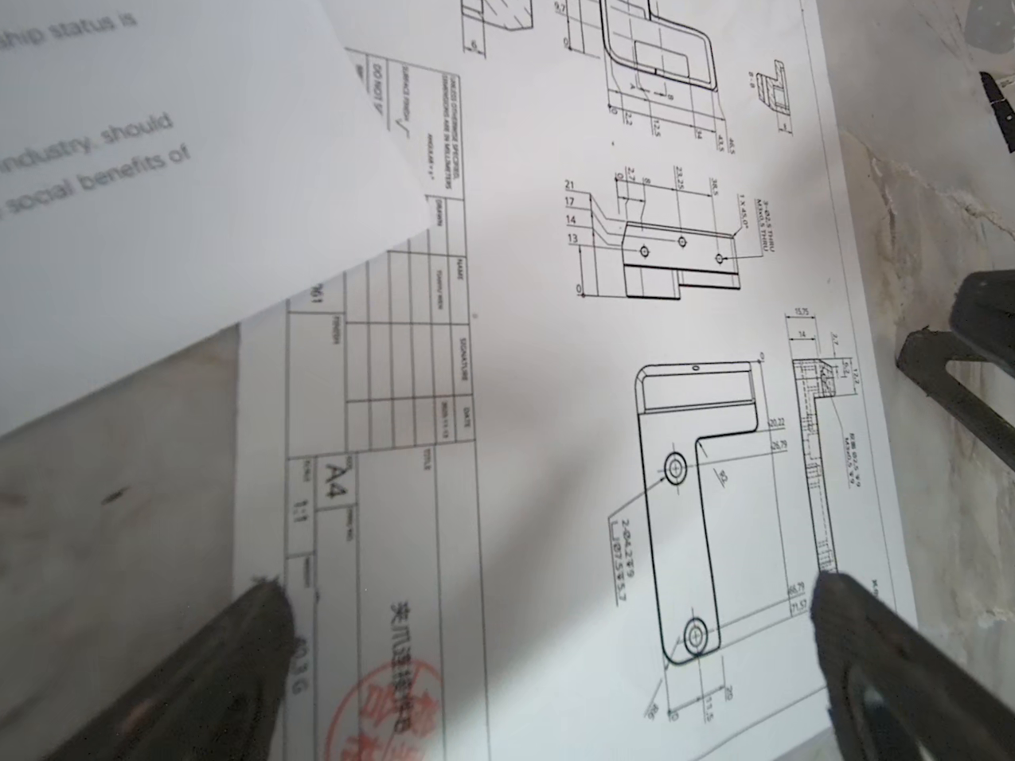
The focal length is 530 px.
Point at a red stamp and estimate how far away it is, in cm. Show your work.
Position in the image: (396, 699)
Endpoints: (336, 710), (441, 710)
Span in the image = 441 - 336 = 105 px
Actual span ~ 2.1 cm
Depth = focal length * actual span / span in the image = 530 * 2.1 / 105 = 10.6 cm
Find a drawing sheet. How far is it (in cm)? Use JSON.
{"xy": [561, 470], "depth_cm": 13.2}
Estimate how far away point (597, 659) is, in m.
0.128
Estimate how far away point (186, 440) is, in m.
0.096
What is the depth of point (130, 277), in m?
0.096
